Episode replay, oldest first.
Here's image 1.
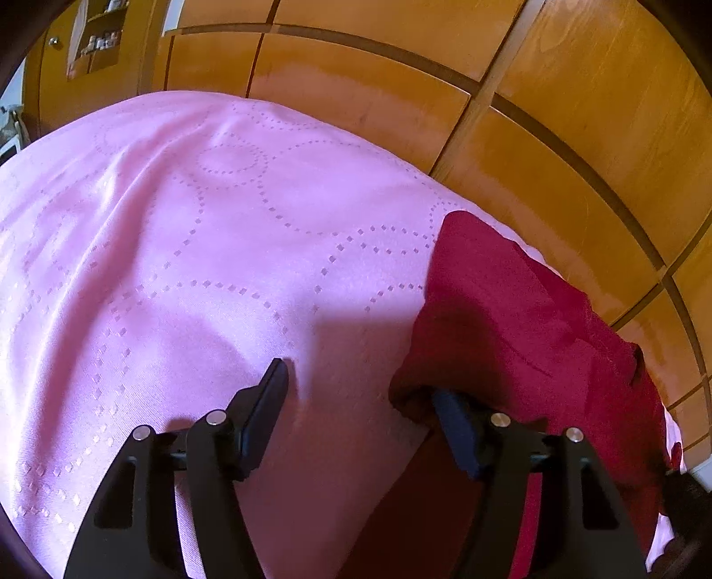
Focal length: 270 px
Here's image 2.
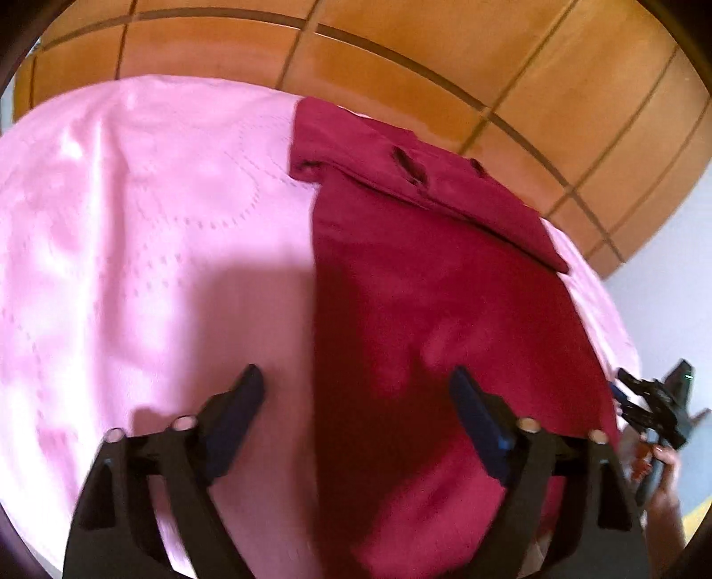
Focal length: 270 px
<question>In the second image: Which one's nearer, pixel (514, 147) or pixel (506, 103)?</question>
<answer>pixel (506, 103)</answer>
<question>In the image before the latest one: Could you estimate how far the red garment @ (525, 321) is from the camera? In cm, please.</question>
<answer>15</answer>
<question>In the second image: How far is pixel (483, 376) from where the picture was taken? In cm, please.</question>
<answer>16</answer>
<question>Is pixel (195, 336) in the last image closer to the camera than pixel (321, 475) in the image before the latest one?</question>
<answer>no</answer>
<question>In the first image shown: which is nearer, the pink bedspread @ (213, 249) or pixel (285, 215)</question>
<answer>pink bedspread @ (213, 249)</answer>
